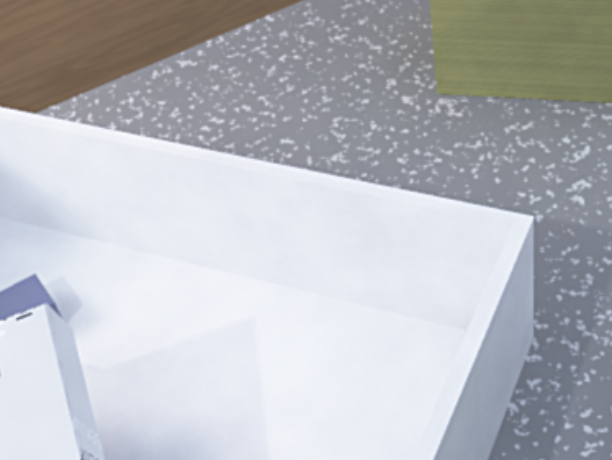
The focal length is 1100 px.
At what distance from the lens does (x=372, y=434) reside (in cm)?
44.8

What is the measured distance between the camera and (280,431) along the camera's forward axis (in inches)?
17.96

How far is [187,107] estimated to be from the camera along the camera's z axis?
624 mm

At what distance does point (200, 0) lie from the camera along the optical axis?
791 mm

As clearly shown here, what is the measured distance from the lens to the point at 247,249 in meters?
0.51

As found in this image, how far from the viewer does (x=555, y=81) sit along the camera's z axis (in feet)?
1.88

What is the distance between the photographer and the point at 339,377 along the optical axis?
47.1 cm

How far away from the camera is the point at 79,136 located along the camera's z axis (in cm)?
49.8

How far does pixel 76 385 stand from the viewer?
38.1cm

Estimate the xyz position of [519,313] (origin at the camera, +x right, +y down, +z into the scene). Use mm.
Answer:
(85, 33, 434)
